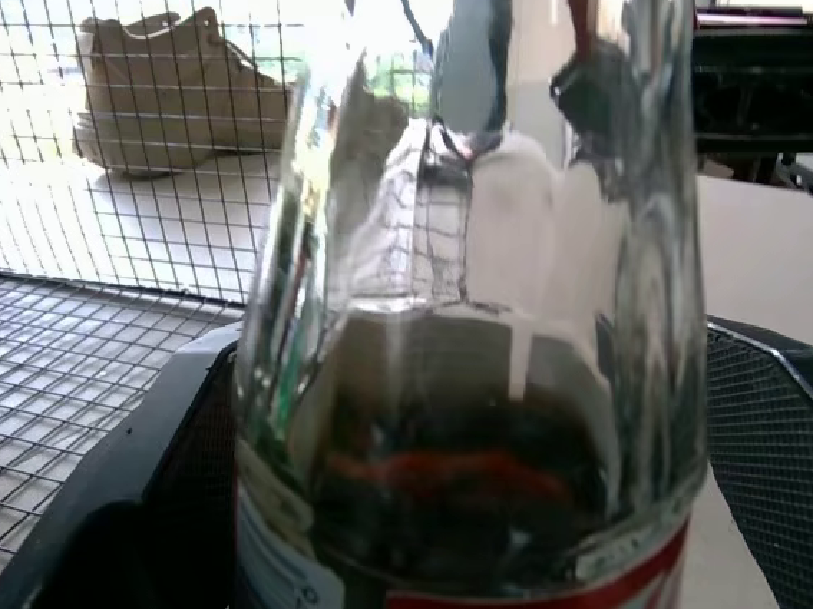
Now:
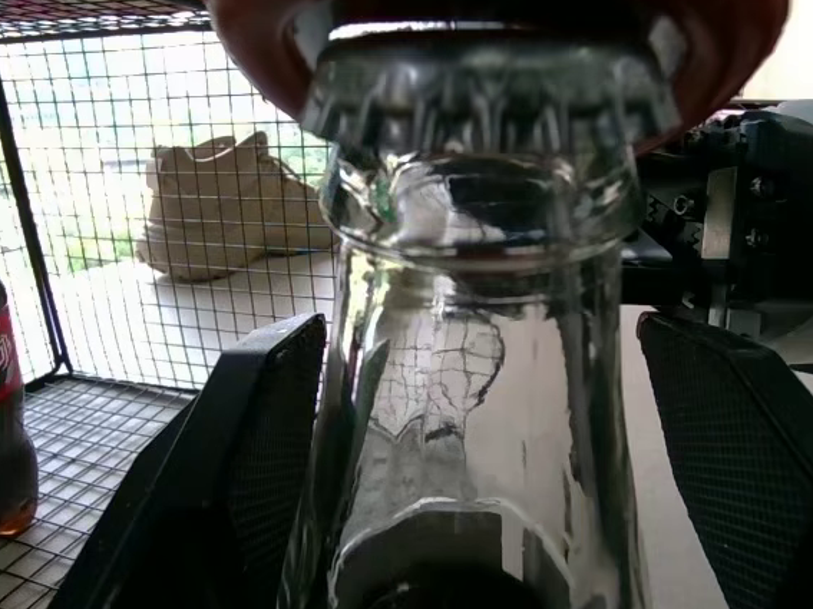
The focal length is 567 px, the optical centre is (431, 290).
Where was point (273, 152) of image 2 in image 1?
[222, 32]
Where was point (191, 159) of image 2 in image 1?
[130, 37]
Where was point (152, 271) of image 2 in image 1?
[87, 170]
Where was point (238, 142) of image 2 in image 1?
[182, 19]
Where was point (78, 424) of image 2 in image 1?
[4, 323]
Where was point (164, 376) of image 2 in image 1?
[103, 272]
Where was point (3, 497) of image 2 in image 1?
out of view
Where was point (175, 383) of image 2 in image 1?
[117, 280]
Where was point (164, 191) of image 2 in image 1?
[96, 75]
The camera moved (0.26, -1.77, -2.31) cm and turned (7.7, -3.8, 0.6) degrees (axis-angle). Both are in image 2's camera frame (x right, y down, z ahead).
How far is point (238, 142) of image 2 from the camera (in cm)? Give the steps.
Same point in image 1: (182, 19)
Lens distortion: small
With the camera's turn undone = (182, 19) rotated by (-7.7, 3.8, -0.6) degrees = (235, 115)
Shift in y = 115 - 142 = -27 px
Pixels from centre = 115 - 290 = -175 px
Depth = (focal length × move down - pixels from centre × move ahead) / shift = (567 × (-1.77) - (-175) × (-2.31)) / (-27) = (-1003.59 - 404.25) / (-27) = -1407.84 / (-27) = 52.1 cm
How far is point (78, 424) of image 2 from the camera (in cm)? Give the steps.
Same point in image 1: (4, 323)
Lens distortion: small
With the camera's turn undone = (4, 323) rotated by (-7.7, 3.8, -0.6) degrees = (54, 401)
Shift in x = 54 - 78 = -24 px
Pixels from centre = 54 - 431 = -377 px
Depth = (focal length × move right - pixels from centre × move ahead) / shift = (567 × 0.26 - (-377) × (-2.31)) / (-24) = (147.42 - 870.87) / (-24) = -723.45 / (-24) = 30.1 cm
